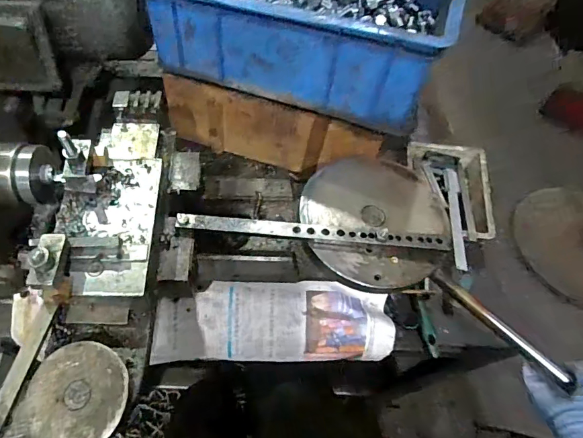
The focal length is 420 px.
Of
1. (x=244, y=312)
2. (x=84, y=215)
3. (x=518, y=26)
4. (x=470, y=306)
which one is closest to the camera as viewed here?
(x=84, y=215)

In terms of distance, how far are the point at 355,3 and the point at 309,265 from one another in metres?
0.390

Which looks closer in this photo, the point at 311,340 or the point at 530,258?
the point at 311,340

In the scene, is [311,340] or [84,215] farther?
[311,340]

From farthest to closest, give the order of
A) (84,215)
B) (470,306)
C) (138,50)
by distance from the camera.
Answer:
(138,50) → (470,306) → (84,215)

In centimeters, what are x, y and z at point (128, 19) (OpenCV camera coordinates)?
(-25.7, -31.3, 61.1)

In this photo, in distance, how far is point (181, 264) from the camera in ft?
1.640

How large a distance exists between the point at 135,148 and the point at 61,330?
25.2cm

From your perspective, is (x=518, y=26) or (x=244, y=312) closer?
(x=244, y=312)

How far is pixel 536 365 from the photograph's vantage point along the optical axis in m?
0.525

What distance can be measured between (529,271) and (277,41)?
153.8cm

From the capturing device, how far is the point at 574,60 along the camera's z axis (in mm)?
1921

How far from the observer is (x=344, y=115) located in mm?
586

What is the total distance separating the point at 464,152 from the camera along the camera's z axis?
0.766 meters

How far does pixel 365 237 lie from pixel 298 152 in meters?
0.238

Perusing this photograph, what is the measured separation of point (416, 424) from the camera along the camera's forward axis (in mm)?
1245

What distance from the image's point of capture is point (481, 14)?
2.187 metres

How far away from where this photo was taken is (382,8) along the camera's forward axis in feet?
2.080

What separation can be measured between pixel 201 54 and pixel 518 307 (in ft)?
5.399

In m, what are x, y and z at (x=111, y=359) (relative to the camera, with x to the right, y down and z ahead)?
(-0.183, 0.142, 0.408)

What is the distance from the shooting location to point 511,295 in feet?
5.807

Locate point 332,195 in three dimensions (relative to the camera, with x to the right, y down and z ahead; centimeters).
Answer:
(5.1, -3.2, 57.0)

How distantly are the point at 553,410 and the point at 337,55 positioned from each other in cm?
45.0
